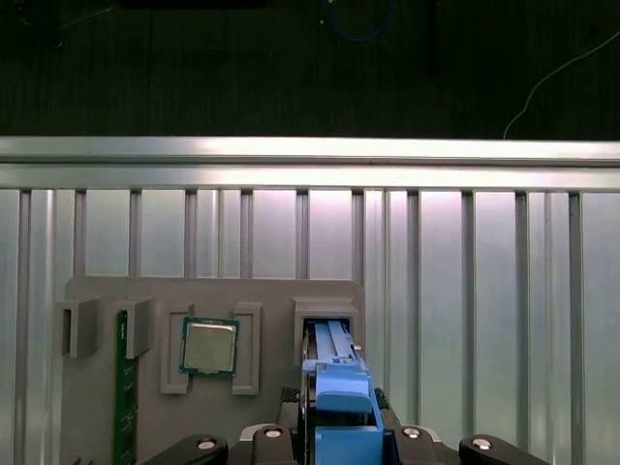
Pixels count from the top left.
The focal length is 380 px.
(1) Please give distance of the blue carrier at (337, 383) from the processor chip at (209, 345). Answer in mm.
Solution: 151mm
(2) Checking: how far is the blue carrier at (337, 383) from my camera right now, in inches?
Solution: 4.7in
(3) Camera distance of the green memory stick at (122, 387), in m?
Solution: 0.242m
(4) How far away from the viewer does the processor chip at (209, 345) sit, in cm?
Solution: 24.9cm
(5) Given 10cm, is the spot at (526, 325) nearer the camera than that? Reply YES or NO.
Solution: NO
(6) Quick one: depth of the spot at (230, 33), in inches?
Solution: 43.6in
